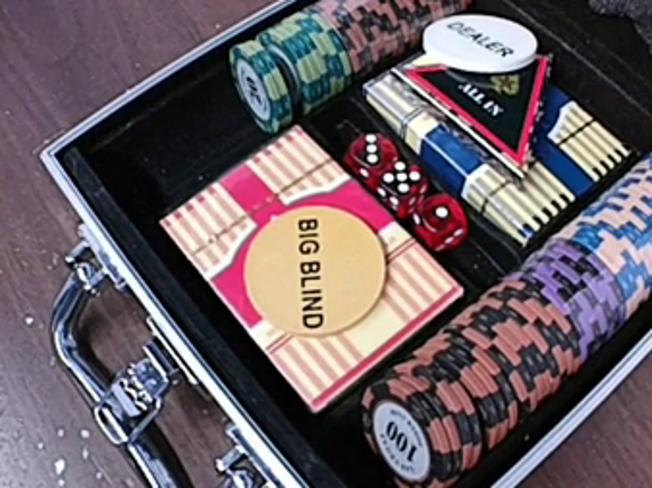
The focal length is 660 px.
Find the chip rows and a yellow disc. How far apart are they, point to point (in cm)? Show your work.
Chip rows: pixel (548, 323), depth: about 19.3 cm
Yellow disc: pixel (313, 271), depth: about 21.6 cm
Difference in the image plane: about 7.4 cm
Depth difference = 21.6 - 19.3 = 2.3 cm
Straight-line distance = sqrt(difference in the image plane^2 + depth difference^2) = sqrt(7.4^2 + 2.3^2) = 7.7 cm
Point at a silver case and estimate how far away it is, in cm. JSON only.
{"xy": [577, 402], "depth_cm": 19.8}
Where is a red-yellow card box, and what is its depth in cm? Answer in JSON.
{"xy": [224, 226], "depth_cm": 22.7}
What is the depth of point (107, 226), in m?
0.218
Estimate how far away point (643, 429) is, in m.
0.226
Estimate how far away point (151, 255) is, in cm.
20.8
